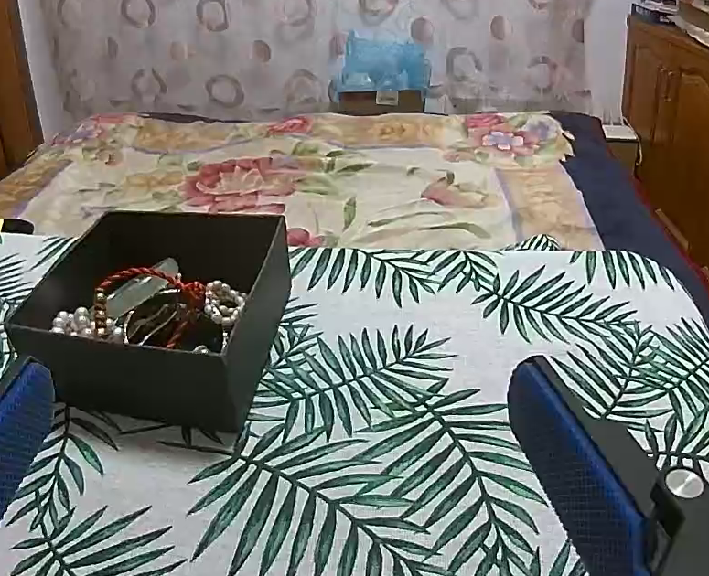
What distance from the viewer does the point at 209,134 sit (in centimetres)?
143.5

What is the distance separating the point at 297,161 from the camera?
1.29 m

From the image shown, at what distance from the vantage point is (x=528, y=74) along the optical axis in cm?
196.8

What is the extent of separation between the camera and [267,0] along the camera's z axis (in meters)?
1.90

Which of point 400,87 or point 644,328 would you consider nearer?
point 644,328

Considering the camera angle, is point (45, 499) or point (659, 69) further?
point (659, 69)

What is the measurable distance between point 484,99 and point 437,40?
28.7 centimetres

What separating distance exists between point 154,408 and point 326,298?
0.453ft

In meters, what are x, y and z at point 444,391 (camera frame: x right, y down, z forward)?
(0.049, 0.056, 0.299)

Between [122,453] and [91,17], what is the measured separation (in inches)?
88.39

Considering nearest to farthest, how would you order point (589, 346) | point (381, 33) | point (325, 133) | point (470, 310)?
point (589, 346) → point (470, 310) → point (325, 133) → point (381, 33)

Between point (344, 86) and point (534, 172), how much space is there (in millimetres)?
1025

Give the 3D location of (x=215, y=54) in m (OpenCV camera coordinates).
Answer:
(-0.532, -0.906, 2.014)

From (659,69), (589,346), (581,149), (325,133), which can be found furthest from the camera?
(659,69)

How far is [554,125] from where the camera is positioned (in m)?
1.37

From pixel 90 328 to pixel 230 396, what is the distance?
0.10 m

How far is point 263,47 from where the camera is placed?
1999mm

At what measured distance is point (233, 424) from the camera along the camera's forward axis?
0.27 m

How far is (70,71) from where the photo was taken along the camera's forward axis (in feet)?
6.76

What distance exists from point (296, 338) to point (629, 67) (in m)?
2.13

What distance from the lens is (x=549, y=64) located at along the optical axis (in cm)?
193.5

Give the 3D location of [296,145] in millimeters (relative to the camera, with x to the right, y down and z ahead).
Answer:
(-139, -347, 1346)

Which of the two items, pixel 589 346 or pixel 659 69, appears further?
pixel 659 69
